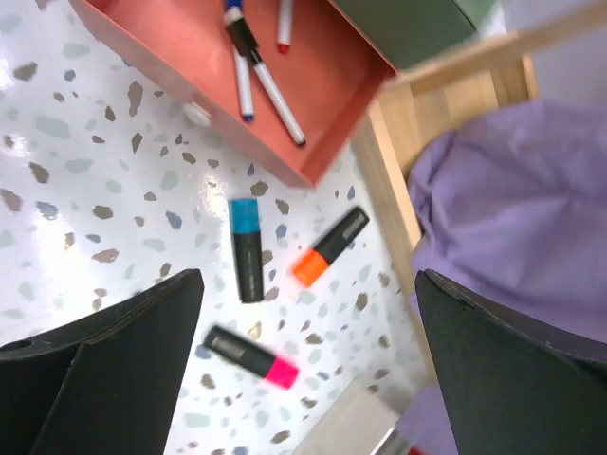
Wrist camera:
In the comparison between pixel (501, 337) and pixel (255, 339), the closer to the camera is pixel (501, 337).
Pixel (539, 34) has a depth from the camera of 11.2 inches.
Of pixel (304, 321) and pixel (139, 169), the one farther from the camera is pixel (304, 321).
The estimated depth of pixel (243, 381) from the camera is 15.4 inches.
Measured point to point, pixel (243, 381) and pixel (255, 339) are 1.8 inches apart.
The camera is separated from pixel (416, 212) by 15.7 inches.
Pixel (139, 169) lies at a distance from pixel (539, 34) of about 13.8 inches.
